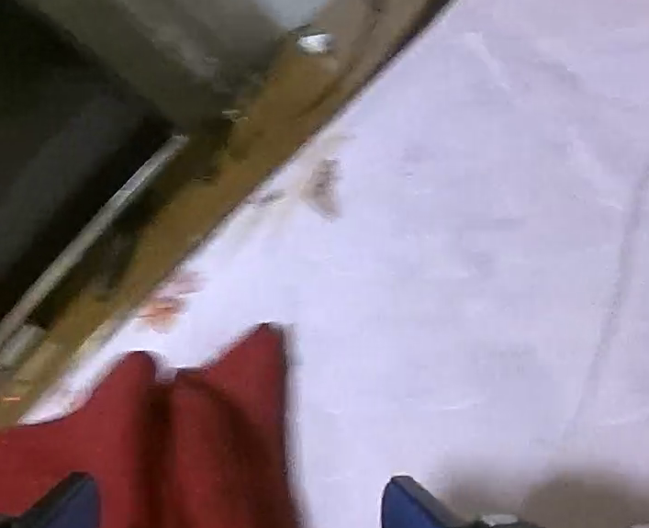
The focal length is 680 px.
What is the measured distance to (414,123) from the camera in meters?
0.40

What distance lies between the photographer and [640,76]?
0.898 ft

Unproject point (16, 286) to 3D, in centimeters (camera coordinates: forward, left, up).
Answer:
(95.4, 46.2, -2.7)

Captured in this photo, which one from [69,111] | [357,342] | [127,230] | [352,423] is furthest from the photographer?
[127,230]

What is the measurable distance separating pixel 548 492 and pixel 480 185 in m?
0.16

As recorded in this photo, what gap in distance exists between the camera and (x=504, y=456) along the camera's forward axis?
0.20m

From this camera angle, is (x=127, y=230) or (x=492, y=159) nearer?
(x=492, y=159)

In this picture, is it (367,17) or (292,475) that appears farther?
(367,17)

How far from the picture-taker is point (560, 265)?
24.1 cm

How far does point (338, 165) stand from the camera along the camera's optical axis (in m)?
0.43

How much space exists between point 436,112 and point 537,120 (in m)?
0.09

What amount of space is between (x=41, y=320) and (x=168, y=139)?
36.9 cm

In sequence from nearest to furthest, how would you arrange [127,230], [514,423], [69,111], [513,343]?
[514,423] → [513,343] → [69,111] → [127,230]

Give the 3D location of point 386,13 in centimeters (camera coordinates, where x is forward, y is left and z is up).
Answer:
(83.9, -8.5, 32.3)

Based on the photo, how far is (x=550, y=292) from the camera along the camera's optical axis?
236 mm

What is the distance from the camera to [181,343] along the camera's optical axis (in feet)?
1.40

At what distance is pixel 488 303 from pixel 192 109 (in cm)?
85.5

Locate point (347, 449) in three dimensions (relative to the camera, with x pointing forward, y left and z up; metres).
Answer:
(0.255, -0.009, -0.070)

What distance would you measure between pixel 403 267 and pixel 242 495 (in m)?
0.12

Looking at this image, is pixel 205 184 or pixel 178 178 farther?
pixel 178 178

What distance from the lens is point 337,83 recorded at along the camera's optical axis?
802 millimetres

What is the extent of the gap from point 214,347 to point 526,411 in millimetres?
225

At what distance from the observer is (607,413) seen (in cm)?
18.7
